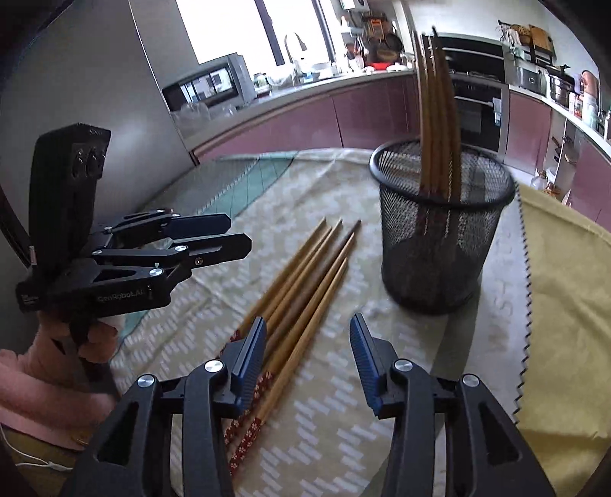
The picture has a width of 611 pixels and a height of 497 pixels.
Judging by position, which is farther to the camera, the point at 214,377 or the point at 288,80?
the point at 288,80

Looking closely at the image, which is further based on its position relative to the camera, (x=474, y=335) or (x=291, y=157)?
(x=291, y=157)

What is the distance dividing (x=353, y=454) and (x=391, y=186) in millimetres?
149

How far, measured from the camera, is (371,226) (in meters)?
0.23

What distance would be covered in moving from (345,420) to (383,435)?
0.03m

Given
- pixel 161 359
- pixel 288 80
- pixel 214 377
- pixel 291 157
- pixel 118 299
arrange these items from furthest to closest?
pixel 288 80 > pixel 291 157 > pixel 161 359 > pixel 118 299 > pixel 214 377

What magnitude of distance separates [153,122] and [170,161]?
4.50 inches

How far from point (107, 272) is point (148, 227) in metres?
0.07

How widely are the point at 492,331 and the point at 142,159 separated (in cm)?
65.9

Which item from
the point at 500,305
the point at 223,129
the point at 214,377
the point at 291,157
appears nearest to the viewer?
the point at 214,377

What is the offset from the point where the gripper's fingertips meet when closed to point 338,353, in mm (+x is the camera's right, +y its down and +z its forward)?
(20, 24, 22)

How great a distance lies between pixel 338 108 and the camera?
96.8 cm

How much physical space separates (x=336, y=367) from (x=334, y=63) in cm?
223.6

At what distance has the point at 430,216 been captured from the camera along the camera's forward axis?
9.6 cm

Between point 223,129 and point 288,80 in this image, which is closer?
point 223,129

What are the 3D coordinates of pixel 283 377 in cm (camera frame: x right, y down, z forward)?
(-1.6, 7.5, 14.3)

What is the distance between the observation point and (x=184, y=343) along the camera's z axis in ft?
0.61

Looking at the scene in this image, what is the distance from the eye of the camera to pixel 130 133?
1.178 feet

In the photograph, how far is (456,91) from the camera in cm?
129.2

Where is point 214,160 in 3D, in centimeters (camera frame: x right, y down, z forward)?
(-22.3, -25.1, 49.5)

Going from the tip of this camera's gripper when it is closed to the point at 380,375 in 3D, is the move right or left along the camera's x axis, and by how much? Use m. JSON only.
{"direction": "right", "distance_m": 0.024}

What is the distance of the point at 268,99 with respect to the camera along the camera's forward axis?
0.72m

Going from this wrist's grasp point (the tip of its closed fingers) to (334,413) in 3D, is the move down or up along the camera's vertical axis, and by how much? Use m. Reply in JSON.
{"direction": "down", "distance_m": 0.055}

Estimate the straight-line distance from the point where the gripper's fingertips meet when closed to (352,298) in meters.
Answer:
0.06

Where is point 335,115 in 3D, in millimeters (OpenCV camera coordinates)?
(139, -728, 972)

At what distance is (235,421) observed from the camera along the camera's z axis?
0.13m

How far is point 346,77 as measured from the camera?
3.082 ft
